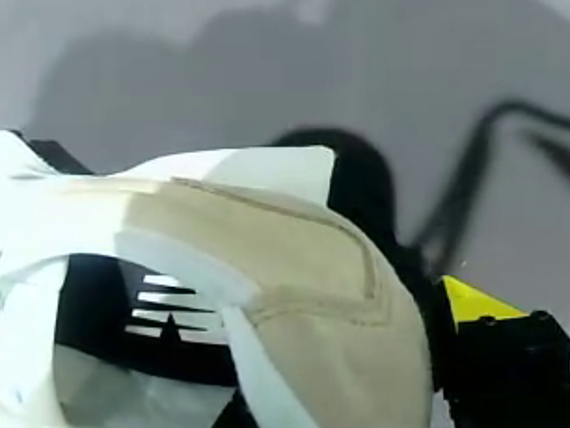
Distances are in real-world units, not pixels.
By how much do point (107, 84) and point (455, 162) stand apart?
183mm

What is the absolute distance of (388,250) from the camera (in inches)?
7.31

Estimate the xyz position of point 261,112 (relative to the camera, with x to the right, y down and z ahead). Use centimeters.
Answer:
(-1.2, -4.6, 18.1)

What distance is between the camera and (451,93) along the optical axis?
17.4 cm

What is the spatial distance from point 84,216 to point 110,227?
1.0cm

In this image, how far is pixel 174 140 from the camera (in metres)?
0.185

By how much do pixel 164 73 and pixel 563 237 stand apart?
230 millimetres

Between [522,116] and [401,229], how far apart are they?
8.8 cm

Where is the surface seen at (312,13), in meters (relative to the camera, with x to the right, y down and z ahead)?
(0.009, -0.095, 0.173)

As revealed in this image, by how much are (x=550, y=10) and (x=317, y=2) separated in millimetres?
134

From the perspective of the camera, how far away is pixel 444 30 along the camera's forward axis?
0.170 m

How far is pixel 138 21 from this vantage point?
179 mm

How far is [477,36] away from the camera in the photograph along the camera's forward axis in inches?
6.63

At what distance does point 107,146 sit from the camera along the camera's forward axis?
18.8 cm

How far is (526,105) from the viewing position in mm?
172

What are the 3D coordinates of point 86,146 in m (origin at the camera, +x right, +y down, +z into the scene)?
(-0.107, -0.029, 0.189)

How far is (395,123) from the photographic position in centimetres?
17.8

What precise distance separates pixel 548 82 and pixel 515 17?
0.041m
